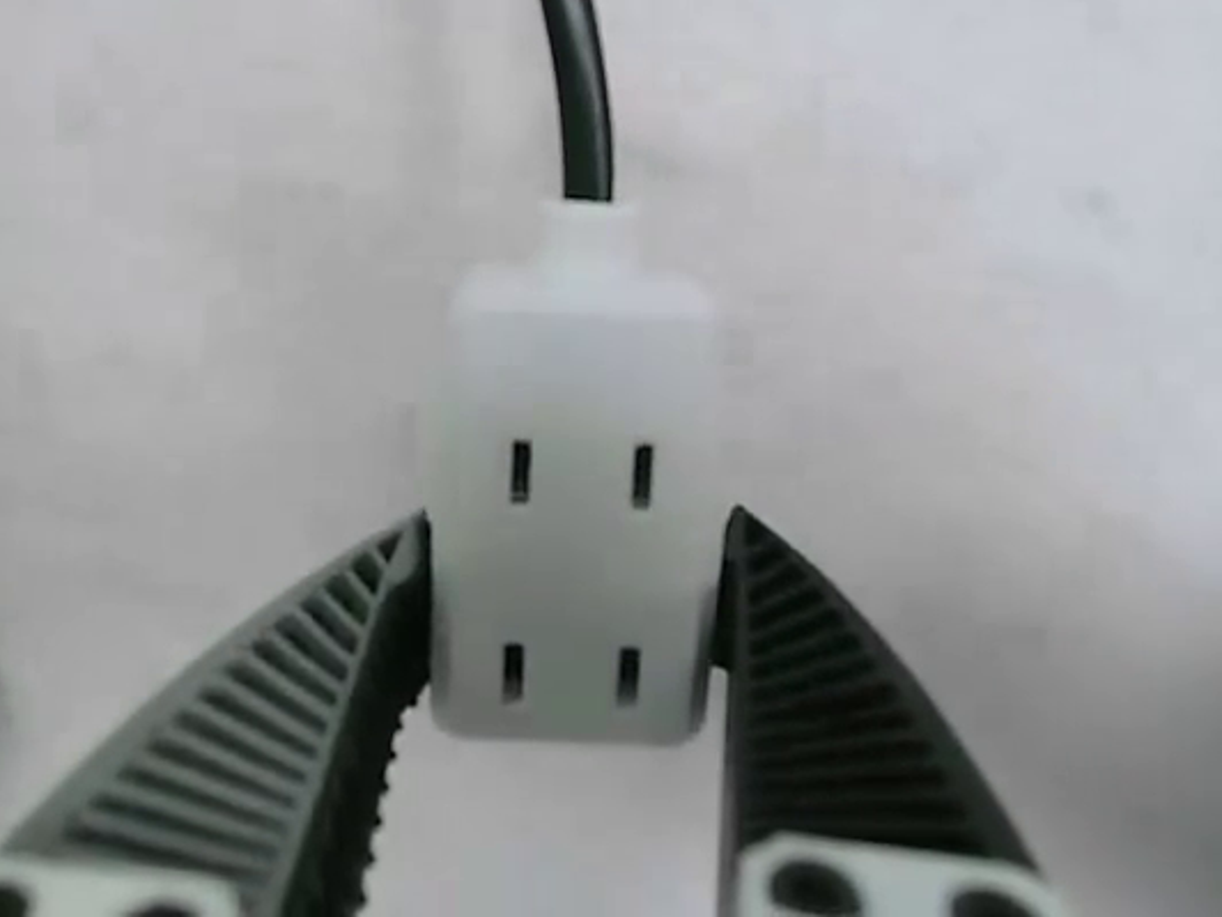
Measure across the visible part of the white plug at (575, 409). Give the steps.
True size ≈ 5.9 cm
Edges: (575, 203), (575, 738)
Size in the image = 738 - 203 = 535 px
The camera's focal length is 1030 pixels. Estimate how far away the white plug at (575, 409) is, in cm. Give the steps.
Depth = focal length · true size / size in the image = 1030 · 5.9 / 535 = 11.4 cm
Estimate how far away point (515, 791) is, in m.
0.187
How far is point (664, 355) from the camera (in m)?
0.104
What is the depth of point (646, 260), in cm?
14.1
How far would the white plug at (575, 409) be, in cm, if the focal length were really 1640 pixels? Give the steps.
Depth = focal length · true size / size in the image = 1640 · 5.9 / 535 = 18.1 cm
